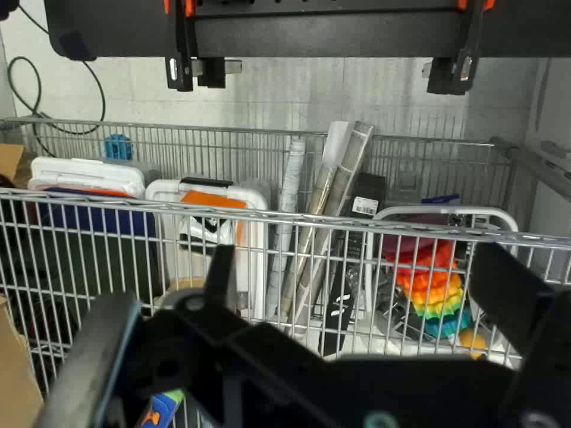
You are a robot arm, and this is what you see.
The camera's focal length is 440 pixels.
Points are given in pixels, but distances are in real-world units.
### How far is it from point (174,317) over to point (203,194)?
85.4 cm

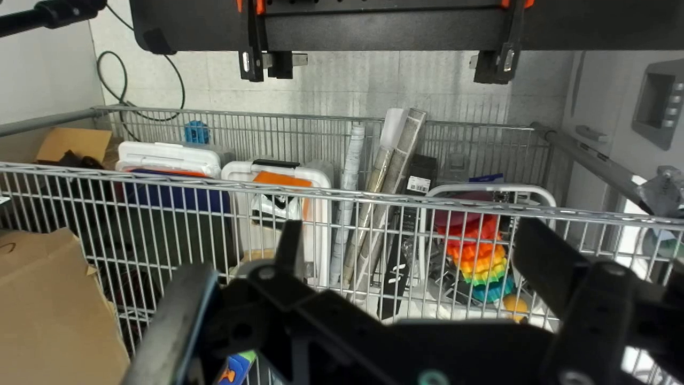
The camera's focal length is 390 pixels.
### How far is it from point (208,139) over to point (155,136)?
21.5 cm

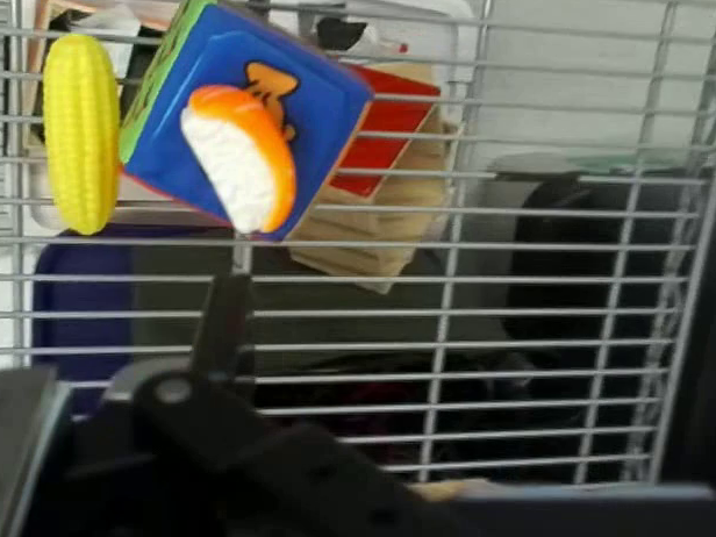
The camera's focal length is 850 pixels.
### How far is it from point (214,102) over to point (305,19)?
46.4 cm

